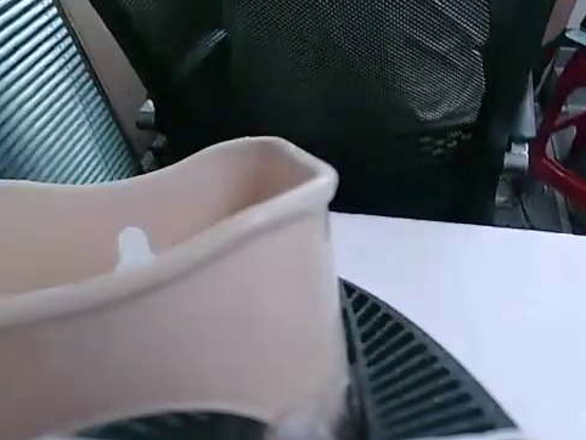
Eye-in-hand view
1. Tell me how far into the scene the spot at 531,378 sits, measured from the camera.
31.2 cm
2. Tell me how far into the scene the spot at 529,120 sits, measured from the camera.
52.7 cm
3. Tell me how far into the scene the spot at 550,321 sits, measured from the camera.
33.7 cm
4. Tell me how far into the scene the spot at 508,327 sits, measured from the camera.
33.7 cm
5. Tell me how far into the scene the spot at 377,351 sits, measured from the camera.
10.3 cm
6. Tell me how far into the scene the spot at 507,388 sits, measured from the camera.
30.9 cm
